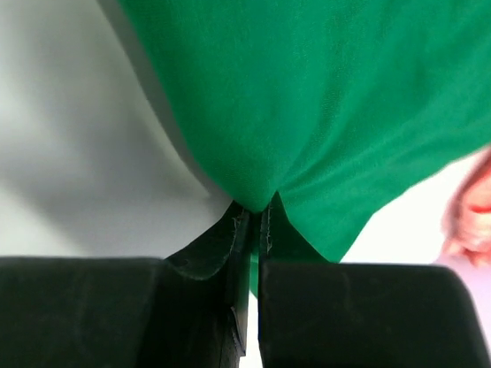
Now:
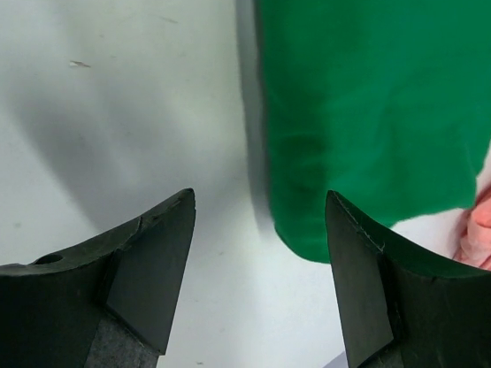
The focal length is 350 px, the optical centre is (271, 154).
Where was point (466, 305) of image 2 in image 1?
on the gripper
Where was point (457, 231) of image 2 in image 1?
[451, 215]
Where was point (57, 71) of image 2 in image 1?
out of view
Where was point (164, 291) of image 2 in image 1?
on the gripper
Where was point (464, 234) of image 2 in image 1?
[459, 217]
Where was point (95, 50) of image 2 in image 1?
out of view
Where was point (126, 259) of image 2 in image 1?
on the gripper
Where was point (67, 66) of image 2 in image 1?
out of view
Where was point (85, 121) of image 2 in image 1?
out of view
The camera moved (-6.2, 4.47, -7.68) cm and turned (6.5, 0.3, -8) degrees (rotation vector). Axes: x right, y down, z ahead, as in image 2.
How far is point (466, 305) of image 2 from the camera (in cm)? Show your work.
Same point in image 1: it moves with the camera, so can't triangulate
Depth ≈ 4.7 cm
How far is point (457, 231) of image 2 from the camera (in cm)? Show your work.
Same point in image 1: (451, 215)
Lens distortion: small
With the camera's turn undone = (451, 215) rotated by (-6.5, -0.3, 8) degrees = (441, 282)
Parallax in y = 282 - 231 = 51 px
Pixels from centre = 282 - 154 = 128 px
Depth = (focal length × move down - pixels from centre × move ahead) / parallax = (350 × 4.47 - 128 × (-7.68)) / 51 = (1564.5 - (-983.04)) / 51 = 2547.54 / 51 = 50.0 cm
